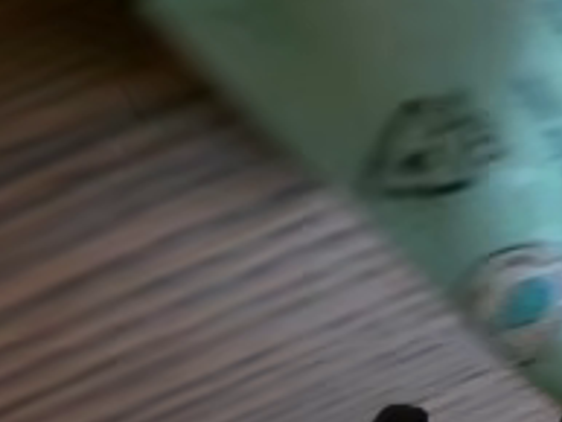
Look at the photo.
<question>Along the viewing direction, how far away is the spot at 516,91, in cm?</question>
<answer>Somewhere near 7.9 centimetres.</answer>
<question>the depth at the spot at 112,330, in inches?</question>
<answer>It's roughly 4.8 inches from the lens.</answer>
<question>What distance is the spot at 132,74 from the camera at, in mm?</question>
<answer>Looks like 105 millimetres.</answer>
